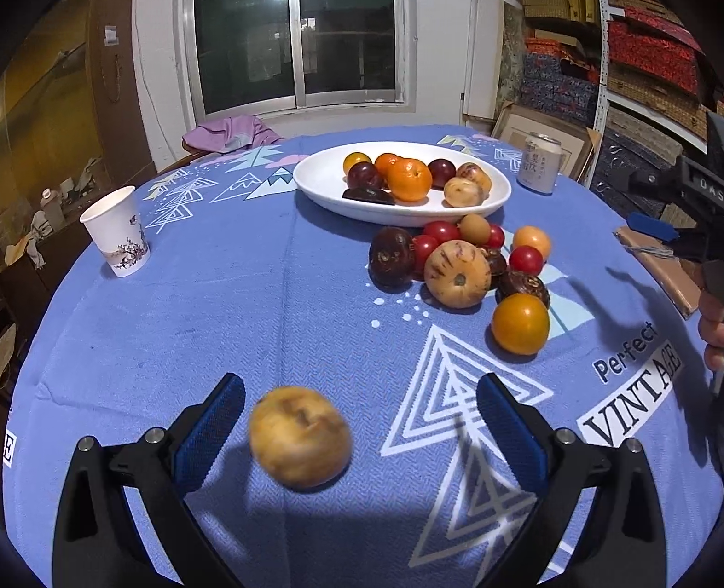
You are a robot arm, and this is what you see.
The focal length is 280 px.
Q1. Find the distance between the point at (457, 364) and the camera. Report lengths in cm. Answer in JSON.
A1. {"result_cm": 16.0}

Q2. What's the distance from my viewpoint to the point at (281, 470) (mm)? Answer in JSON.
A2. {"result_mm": 93}

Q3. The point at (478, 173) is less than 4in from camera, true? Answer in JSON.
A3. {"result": false}

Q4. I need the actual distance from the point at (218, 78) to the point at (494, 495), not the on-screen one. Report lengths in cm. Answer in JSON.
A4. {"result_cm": 169.5}

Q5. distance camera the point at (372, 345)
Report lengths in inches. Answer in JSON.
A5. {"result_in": 6.8}

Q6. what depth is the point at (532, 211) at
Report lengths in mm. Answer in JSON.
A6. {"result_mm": 310}

